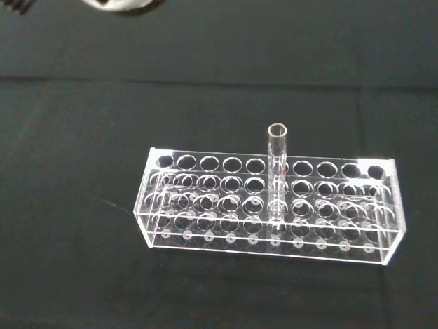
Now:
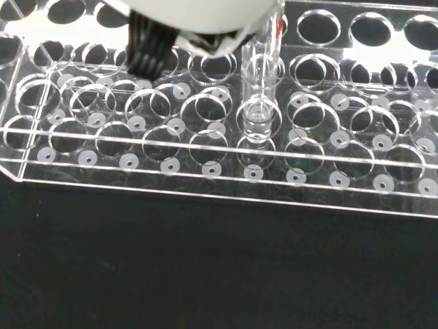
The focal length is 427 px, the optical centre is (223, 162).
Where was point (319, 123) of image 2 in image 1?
[307, 212]
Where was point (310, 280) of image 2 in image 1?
[307, 296]
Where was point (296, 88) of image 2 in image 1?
[294, 196]
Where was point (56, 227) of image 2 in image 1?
[172, 270]
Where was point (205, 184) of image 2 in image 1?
[250, 247]
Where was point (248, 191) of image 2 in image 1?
[273, 250]
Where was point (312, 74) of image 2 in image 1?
[302, 189]
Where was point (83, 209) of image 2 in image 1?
[185, 261]
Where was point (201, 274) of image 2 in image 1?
[250, 293]
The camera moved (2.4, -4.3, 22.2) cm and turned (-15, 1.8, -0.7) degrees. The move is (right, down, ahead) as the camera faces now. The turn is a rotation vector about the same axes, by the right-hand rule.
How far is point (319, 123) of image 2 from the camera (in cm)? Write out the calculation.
Match in image 1: (307, 212)
Lens distortion: small
With the camera's turn undone = (307, 212) rotated by (15, -1.8, 0.7) degrees = (293, 101)
Shift in x = 293 - 319 = -26 px
Pixels from centre = 293 - 223 = 70 px
Depth = (focal length · move right - pixels from centre · move ahead) / shift = (427 · 2.4 - 70 · 22.2) / (-26) = (1024.8 - 1554) / (-26) = -529.2 / (-26) = 20.4 cm
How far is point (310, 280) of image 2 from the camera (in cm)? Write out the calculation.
Match in image 1: (307, 296)
Lens distortion: small
With the camera's turn undone = (307, 296) rotated by (15, -1.8, 0.7) degrees = (289, 181)
Shift in y = 181 - 280 = -99 px
Pixels from centre = 181 - 162 = 19 px
Depth = (focal length · move down - pixels from centre · move ahead) / shift = (427 · (-4.3) - 19 · 22.2) / (-99) = (-1836.1 - 421.8) / (-99) = -2257.9 / (-99) = 22.8 cm
